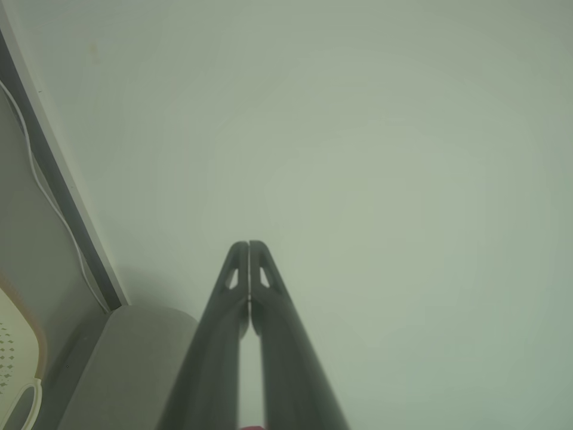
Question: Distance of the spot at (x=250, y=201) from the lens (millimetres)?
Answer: 700 mm

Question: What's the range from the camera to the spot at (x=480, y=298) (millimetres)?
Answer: 867 mm

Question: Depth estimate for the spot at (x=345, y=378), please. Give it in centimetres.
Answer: 109.3 cm

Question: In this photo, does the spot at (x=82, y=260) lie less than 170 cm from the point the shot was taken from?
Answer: yes

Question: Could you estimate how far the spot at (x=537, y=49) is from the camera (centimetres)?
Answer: 55.6 cm

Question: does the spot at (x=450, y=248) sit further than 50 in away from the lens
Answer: no

